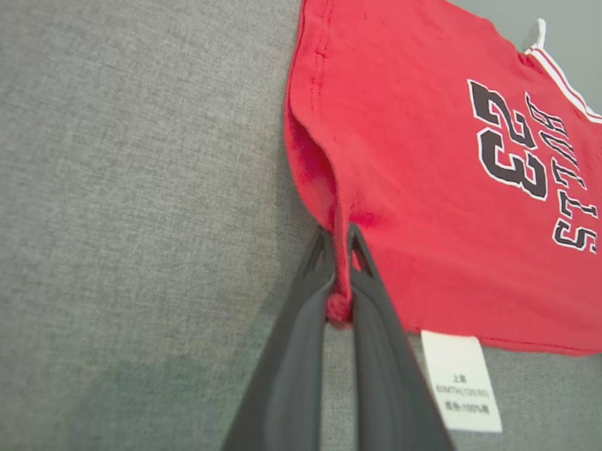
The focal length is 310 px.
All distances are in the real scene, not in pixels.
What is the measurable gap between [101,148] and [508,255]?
225 mm

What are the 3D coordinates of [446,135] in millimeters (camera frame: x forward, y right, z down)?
(198, 98, -61)

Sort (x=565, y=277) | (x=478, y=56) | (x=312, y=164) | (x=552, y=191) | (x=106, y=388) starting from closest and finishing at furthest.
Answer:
(x=106, y=388), (x=312, y=164), (x=565, y=277), (x=552, y=191), (x=478, y=56)

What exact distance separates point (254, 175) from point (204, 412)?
0.092 m

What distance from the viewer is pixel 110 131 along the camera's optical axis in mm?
118

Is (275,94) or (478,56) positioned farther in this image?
(478,56)

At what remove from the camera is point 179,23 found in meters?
0.142

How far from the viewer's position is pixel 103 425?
0.327 feet

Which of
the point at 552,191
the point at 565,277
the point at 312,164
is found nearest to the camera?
the point at 312,164

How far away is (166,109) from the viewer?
12.8cm

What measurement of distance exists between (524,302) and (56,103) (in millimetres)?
252

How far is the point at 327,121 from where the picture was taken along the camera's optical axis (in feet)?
0.518

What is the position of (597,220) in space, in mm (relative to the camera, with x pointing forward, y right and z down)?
(255, 272, -4)

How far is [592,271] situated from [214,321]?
0.953 feet

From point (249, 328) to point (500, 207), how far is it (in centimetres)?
18.2

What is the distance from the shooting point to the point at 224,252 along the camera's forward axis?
123mm

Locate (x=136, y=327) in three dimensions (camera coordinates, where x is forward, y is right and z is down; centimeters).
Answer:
(10.8, -5.5, 3.4)

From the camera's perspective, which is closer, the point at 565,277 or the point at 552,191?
the point at 565,277

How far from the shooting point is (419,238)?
0.161 m

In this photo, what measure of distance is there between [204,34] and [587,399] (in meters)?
0.325

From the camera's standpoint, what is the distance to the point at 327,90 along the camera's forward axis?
167mm

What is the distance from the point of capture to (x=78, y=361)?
0.329ft

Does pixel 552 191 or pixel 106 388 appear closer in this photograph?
pixel 106 388
